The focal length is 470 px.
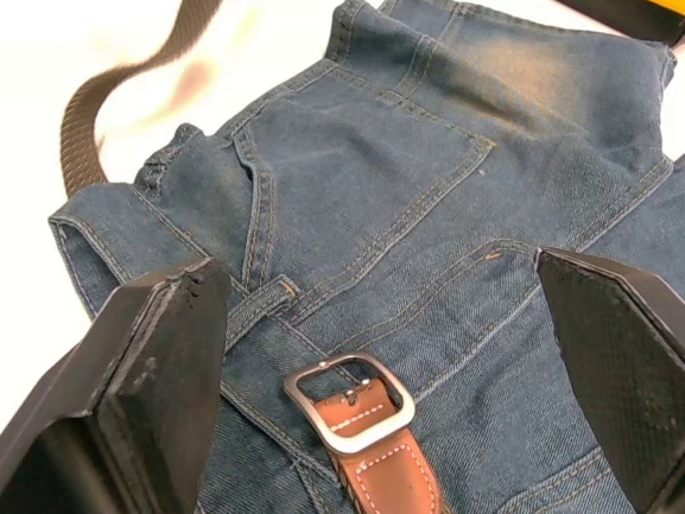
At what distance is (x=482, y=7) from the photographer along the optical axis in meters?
0.417

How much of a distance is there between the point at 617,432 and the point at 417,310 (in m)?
0.154

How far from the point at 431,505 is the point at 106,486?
0.127 meters

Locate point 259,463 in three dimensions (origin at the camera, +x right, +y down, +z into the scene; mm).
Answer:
(-30, 76, 170)

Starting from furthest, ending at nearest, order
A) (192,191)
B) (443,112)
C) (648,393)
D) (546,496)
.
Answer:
(443,112)
(192,191)
(546,496)
(648,393)

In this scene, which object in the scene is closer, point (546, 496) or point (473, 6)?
point (546, 496)

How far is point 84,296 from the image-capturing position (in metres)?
0.206

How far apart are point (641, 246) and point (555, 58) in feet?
0.667

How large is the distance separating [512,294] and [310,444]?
125 mm

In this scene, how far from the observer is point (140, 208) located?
240 mm

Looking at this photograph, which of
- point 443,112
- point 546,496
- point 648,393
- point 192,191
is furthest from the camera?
point 443,112

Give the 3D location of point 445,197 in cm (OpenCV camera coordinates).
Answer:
(6.2, -3.6, 27.6)

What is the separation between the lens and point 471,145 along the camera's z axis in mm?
305

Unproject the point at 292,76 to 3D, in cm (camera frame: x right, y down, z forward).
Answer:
(-3.6, -13.2, 34.0)

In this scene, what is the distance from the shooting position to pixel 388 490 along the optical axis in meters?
0.158

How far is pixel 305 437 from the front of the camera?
176mm

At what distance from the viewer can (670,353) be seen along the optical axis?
61mm

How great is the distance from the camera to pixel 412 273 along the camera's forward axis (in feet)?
0.789

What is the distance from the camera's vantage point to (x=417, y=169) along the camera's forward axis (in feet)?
0.951

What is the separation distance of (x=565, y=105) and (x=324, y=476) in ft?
1.007

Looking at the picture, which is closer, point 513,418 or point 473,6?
point 513,418

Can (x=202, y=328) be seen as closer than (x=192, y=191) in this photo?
Yes

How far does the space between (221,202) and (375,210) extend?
0.282 feet
